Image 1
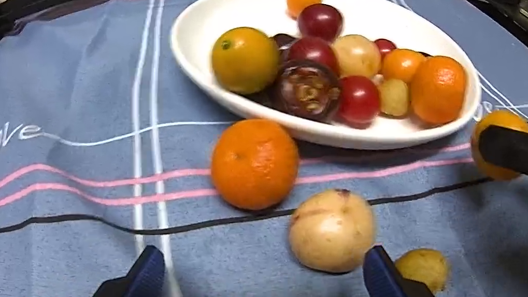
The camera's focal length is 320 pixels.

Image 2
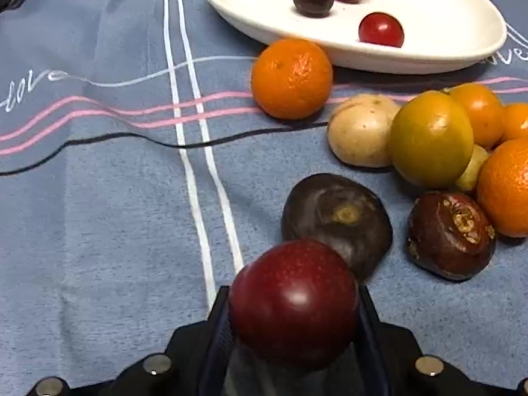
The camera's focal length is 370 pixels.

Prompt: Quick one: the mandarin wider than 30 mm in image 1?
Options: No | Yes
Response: Yes

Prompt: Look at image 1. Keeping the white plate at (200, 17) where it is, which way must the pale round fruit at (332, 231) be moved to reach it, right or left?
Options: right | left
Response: left

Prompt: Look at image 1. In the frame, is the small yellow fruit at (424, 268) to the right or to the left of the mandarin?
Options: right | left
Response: right

